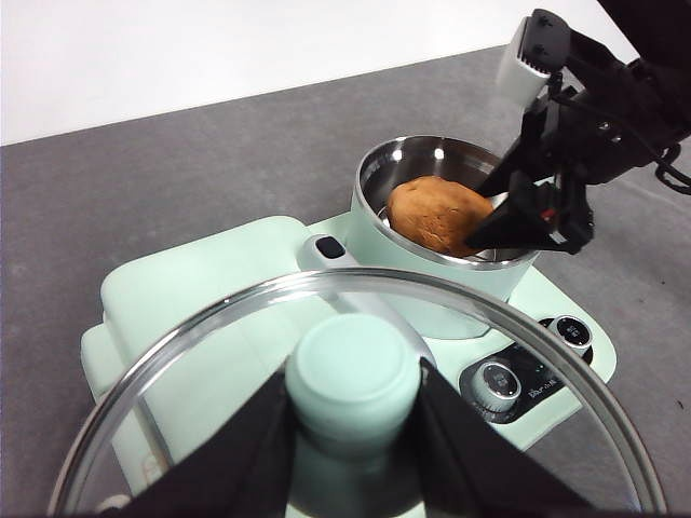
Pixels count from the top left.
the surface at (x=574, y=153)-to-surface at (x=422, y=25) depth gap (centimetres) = 48.5
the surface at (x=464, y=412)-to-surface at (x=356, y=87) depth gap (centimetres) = 68.0
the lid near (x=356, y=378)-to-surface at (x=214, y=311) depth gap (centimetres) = 6.7
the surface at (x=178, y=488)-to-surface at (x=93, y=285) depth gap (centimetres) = 37.5
